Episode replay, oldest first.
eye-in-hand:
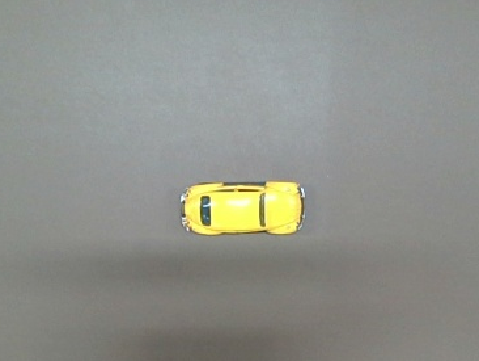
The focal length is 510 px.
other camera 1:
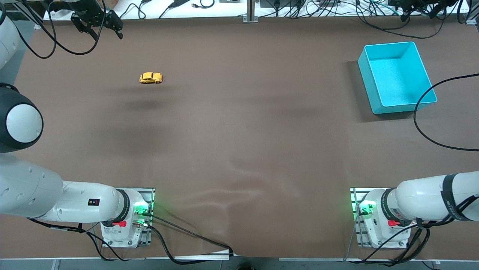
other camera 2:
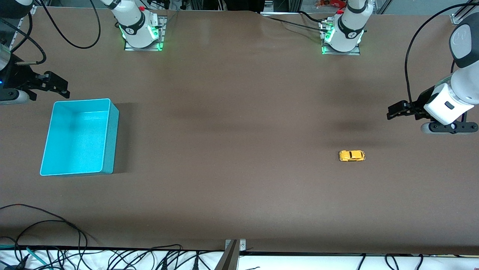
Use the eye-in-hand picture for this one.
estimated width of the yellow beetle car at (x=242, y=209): 4.2 centimeters
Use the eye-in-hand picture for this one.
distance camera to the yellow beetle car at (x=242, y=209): 43.4 centimeters
